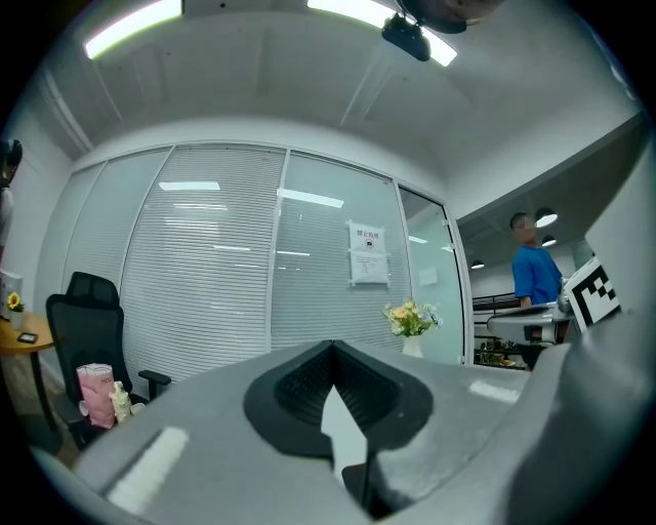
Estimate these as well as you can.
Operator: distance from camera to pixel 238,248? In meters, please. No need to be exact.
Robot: 0.84 m
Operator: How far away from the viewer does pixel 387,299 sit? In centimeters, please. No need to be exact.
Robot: 108 cm
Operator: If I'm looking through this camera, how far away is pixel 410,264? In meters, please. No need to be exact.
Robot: 1.22 m
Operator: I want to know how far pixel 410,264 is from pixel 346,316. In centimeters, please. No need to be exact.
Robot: 71 cm
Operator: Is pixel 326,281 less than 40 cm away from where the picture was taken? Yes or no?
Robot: no
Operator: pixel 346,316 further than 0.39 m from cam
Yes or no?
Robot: yes
